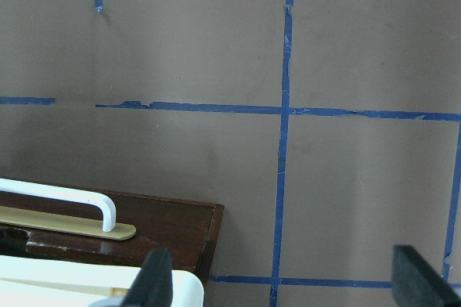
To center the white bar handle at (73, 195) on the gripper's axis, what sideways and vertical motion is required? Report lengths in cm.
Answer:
17.6 left, then 2.2 down
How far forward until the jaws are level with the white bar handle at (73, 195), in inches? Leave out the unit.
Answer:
6.8
